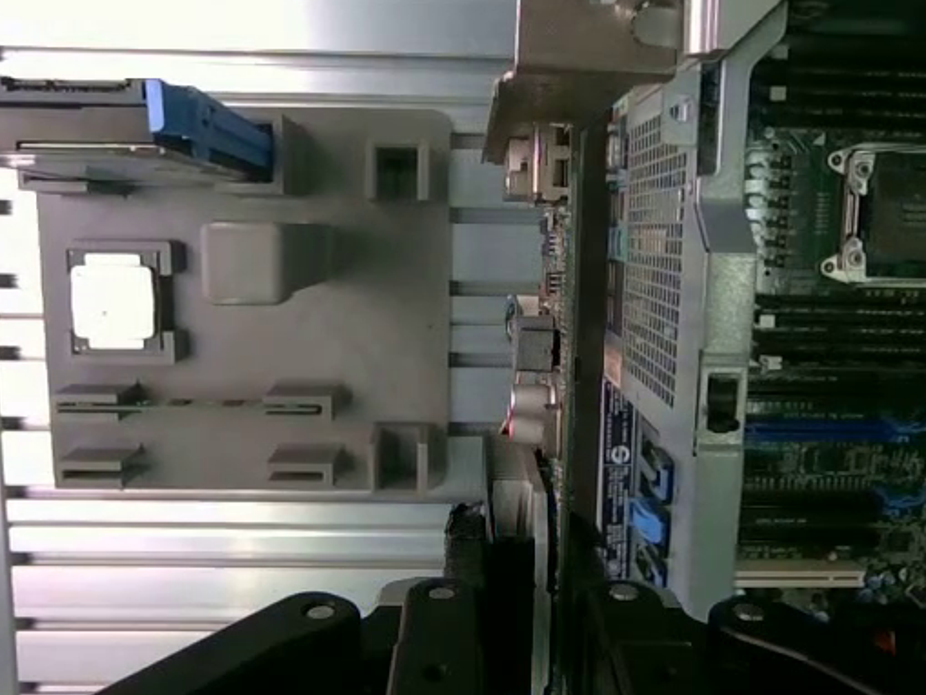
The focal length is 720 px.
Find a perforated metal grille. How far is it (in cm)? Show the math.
Pixel: (655, 164)
Edge pixels: (649, 389), (658, 116)
Size in the image = √((658 − 649)² + (389 − 116)²) = 273 px
Real size ≈ 11.1 cm
Depth = focal length × real size / size in the image = 720 × 11.1 / 273 = 29.3 cm
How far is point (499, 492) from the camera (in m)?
0.143
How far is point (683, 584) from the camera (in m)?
0.246
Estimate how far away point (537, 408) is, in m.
0.152
